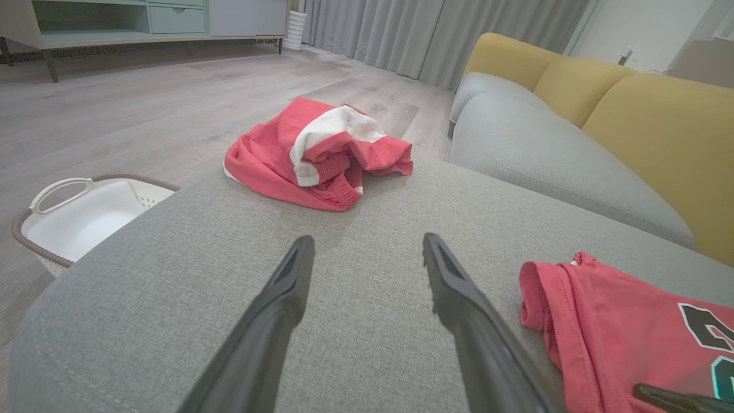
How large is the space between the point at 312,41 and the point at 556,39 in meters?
2.937

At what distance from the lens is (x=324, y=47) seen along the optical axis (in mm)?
3691

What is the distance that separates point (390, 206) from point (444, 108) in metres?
2.556

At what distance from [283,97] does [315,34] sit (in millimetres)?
2567

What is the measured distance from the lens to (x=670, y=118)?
2.963ft

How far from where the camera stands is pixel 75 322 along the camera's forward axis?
0.176 m

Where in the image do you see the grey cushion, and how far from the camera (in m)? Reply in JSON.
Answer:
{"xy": [229, 258], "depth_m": 0.221}

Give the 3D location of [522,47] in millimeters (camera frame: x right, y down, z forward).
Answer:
(1379, -1520, 2420)

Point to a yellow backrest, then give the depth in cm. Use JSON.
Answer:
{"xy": [659, 126], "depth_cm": 93.5}

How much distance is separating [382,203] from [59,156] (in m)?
1.096

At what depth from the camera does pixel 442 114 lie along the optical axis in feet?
7.787

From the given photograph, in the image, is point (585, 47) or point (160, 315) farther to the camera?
point (585, 47)

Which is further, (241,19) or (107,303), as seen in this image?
(241,19)

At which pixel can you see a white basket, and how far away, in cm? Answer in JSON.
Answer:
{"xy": [86, 213], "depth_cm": 53.6}

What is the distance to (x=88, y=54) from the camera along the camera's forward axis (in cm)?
153.8

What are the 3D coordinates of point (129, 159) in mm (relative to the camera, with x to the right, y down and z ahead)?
(-770, -193, 882)

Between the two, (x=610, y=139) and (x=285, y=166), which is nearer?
(x=285, y=166)

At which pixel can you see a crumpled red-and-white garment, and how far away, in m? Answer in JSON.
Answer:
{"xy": [321, 155], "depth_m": 0.237}

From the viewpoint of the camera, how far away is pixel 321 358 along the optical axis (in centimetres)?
17.9

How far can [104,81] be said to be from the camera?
1299 millimetres

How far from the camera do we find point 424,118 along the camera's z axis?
2.139 m
